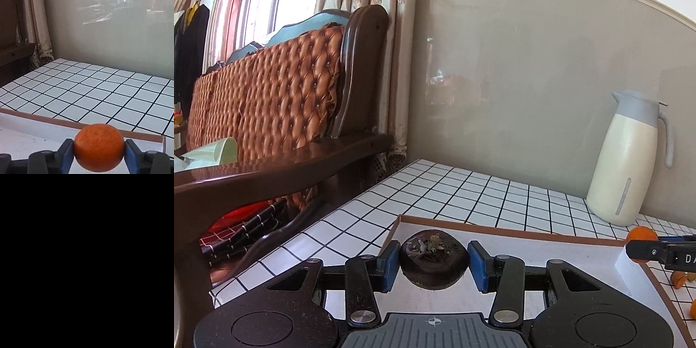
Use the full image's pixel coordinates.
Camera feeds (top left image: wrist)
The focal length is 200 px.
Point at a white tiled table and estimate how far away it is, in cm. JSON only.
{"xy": [104, 91], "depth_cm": 43.5}
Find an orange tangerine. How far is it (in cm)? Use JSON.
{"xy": [99, 148], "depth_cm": 12.3}
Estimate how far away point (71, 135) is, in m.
0.28
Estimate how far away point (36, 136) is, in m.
0.31
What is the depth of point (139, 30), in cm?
48.8
